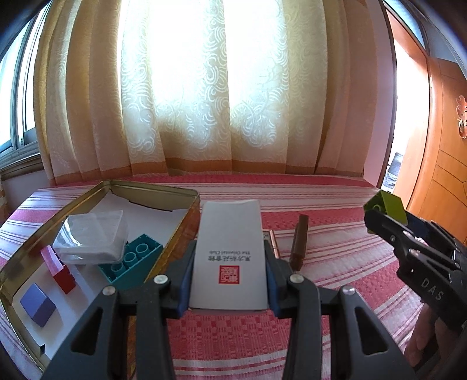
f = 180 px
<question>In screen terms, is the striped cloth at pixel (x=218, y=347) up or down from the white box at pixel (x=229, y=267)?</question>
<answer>down</answer>
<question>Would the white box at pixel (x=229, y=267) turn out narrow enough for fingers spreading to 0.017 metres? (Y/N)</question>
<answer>N</answer>
